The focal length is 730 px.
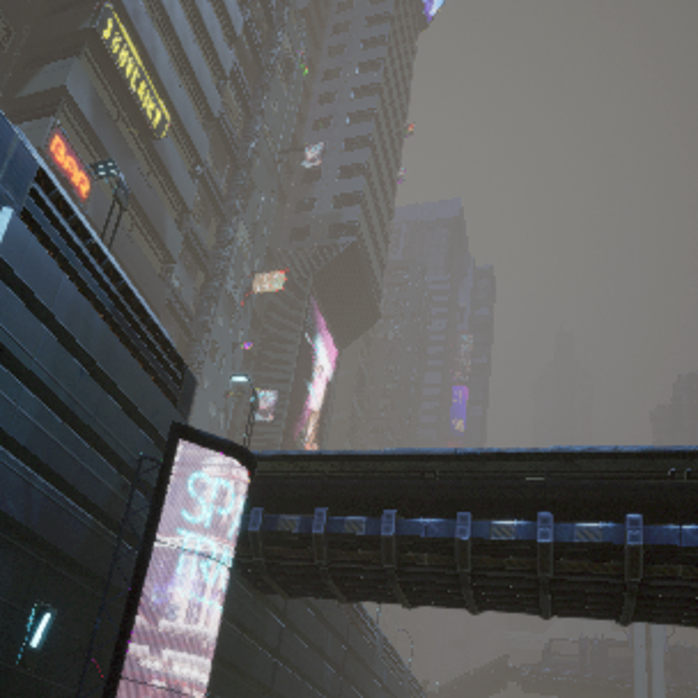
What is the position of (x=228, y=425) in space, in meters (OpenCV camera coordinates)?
(-7.53, 4.81, 44.91)

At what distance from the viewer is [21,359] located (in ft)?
29.7

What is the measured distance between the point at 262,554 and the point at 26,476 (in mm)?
6425

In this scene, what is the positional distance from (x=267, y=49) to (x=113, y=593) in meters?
45.6

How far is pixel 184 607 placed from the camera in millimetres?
12609

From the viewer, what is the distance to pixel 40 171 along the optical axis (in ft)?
34.7

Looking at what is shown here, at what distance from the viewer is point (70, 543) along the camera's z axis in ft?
31.4

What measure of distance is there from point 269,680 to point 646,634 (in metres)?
53.2

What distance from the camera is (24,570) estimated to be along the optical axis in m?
8.89

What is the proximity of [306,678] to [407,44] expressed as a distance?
70.9m

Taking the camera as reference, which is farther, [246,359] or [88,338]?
[246,359]

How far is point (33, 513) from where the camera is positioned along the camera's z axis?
8.91 m

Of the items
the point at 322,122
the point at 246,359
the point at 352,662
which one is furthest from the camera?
the point at 322,122

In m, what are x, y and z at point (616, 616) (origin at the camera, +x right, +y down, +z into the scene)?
(4.94, 5.07, 14.09)

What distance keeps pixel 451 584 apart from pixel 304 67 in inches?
2162

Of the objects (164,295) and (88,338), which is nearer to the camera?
(88,338)

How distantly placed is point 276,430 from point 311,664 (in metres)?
30.4

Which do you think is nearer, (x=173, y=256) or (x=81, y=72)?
(x=81, y=72)

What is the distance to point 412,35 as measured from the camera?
81.6 m

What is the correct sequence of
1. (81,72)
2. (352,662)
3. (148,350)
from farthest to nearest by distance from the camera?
(81,72) > (352,662) > (148,350)

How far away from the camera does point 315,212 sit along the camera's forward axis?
6063 centimetres

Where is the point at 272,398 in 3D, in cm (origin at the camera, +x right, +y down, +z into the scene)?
(-546, 354, 5093)

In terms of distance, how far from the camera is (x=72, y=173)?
26.4 m
